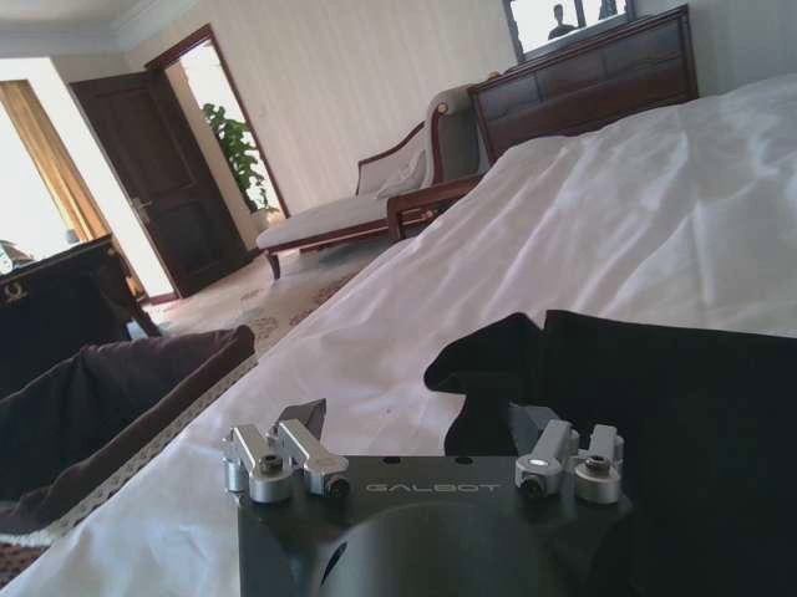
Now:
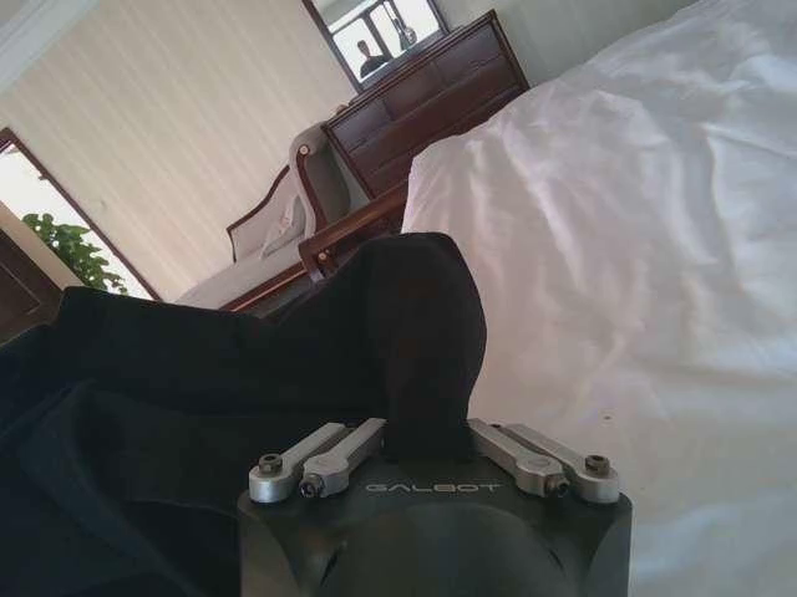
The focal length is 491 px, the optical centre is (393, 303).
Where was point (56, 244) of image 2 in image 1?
[222, 135]
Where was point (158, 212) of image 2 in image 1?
[306, 130]
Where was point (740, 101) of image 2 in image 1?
[748, 190]
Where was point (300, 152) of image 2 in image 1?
[438, 109]
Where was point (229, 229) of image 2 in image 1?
[360, 163]
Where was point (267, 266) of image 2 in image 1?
[373, 209]
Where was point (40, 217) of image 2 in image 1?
[216, 108]
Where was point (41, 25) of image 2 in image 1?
out of view
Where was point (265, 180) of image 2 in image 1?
[404, 126]
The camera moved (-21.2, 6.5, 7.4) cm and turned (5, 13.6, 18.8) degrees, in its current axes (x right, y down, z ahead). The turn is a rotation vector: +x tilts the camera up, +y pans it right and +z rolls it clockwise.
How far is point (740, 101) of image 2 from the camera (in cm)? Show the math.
Match in image 1: (748, 190)
Lens distortion: small
Without the rotation = (748, 190) rotated by (-5, -13.6, -18.8) degrees = (551, 168)
Disparity in x = 551 − 740 = -189 px
Pixels from centre = 551 − 393 = 158 px
Depth = (focal length × move right − pixels from centre × move ahead) / disparity = (491 × (-21.2) − 158 × 7.4) / (-189) = (-10409.2 − 1169.2) / (-189) = -11578.4 / (-189) = 61.3 cm
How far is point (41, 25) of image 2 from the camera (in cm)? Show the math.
Match in image 1: out of view, so can't triangulate
Estimated depth ≈ 323.0 cm
